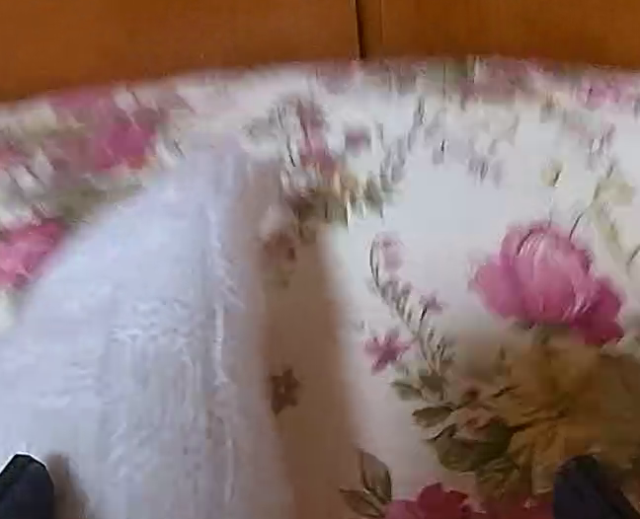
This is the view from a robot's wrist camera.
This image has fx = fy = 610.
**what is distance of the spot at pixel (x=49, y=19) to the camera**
around 43.5 centimeters

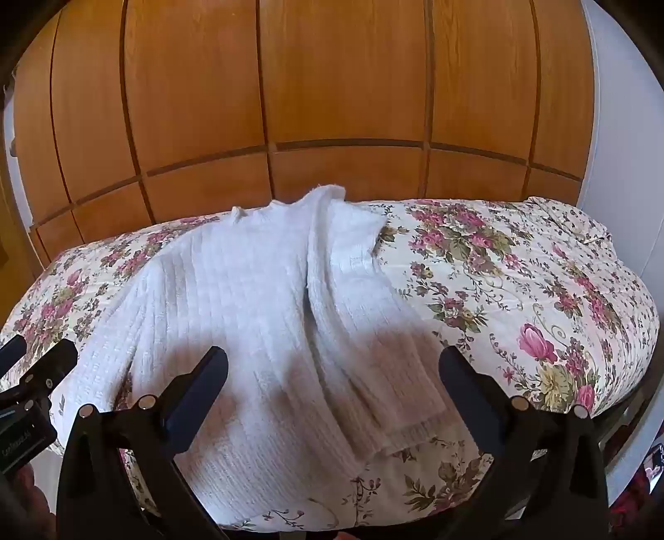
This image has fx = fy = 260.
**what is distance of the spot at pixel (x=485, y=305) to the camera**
around 30.0 centimeters

